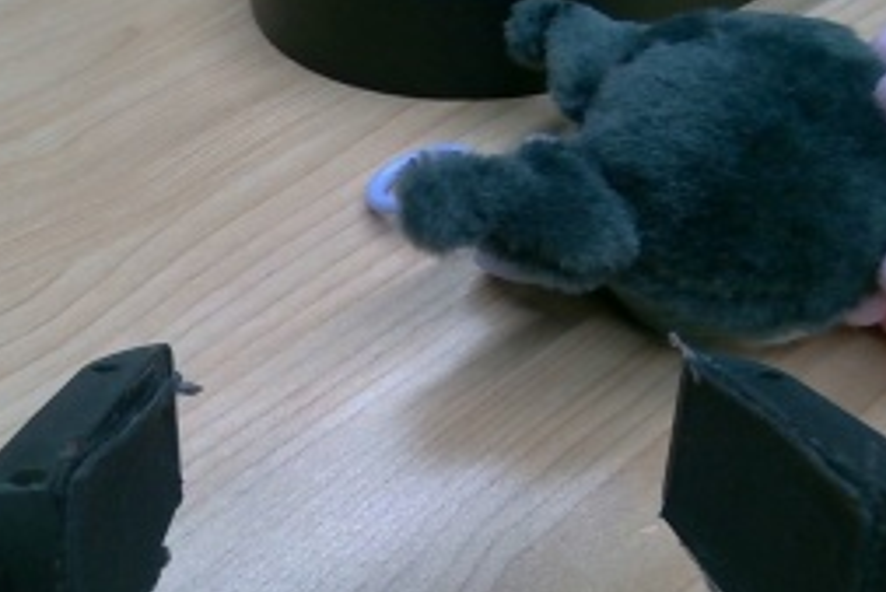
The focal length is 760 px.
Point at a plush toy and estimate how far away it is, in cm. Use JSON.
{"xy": [719, 204], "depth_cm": 12.4}
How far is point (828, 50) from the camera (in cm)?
12.8
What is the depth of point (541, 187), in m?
0.13
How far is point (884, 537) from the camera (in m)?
0.07
